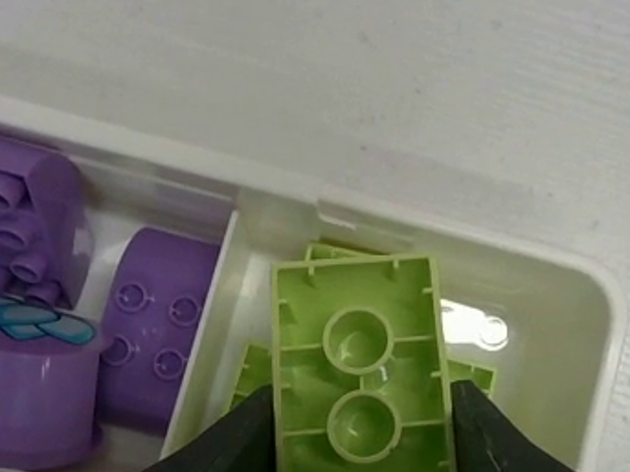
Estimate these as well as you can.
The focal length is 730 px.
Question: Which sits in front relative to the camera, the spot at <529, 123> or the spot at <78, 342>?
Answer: the spot at <78, 342>

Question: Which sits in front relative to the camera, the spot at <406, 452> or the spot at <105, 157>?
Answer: the spot at <406, 452>

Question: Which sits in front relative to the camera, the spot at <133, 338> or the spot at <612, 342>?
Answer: the spot at <612, 342>

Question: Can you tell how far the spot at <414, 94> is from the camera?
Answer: 0.255 m

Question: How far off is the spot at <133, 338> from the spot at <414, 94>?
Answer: 0.124 m

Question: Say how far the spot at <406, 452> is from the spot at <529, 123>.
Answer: 0.158 m

